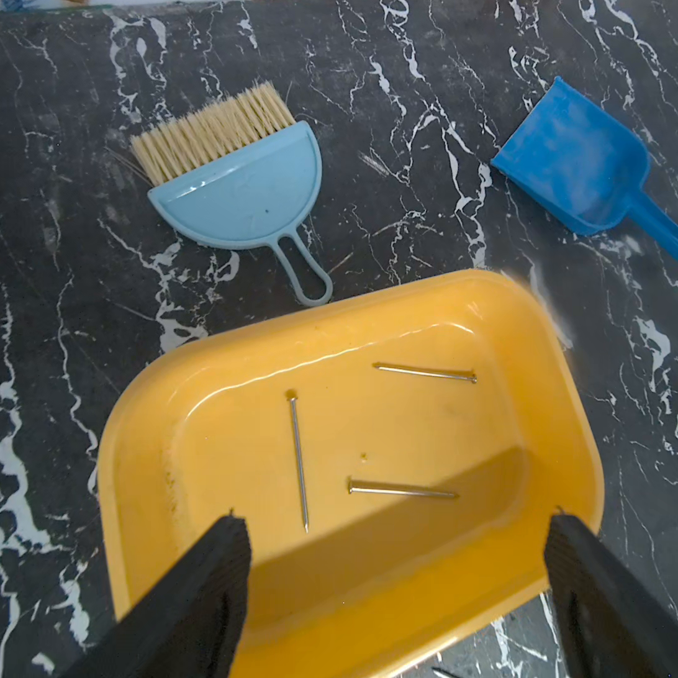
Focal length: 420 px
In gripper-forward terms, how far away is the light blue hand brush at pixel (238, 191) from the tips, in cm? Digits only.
22.1
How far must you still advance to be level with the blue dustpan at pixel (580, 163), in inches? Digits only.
12.4
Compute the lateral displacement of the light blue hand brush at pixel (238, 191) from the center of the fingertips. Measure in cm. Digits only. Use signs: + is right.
-11.0
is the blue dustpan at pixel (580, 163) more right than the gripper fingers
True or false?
true
